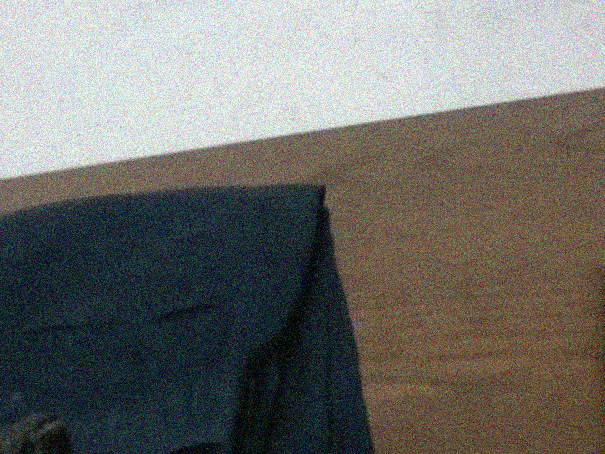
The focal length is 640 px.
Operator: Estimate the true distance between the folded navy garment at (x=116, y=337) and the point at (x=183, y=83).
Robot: 32.7 cm
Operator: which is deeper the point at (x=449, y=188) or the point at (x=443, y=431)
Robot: the point at (x=449, y=188)
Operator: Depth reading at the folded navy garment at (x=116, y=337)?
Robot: 31.8 cm
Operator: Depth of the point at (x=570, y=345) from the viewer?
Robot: 31.6 cm
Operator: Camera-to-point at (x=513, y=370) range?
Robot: 31.1 cm
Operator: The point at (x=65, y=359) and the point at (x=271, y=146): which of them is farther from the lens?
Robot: the point at (x=271, y=146)
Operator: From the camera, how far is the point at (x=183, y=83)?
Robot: 58.9 cm
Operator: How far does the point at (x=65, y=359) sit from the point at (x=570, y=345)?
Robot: 24.9 cm
